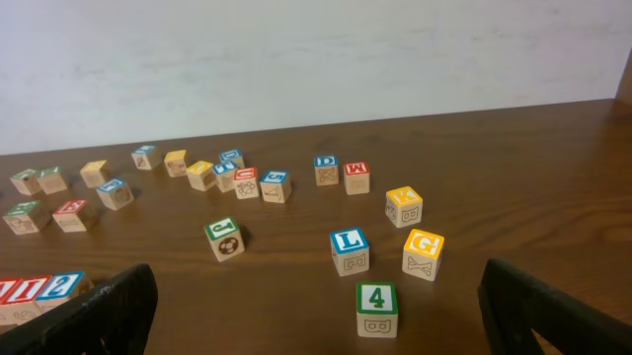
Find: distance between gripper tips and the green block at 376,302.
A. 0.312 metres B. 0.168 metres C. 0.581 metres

B

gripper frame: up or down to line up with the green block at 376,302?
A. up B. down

B

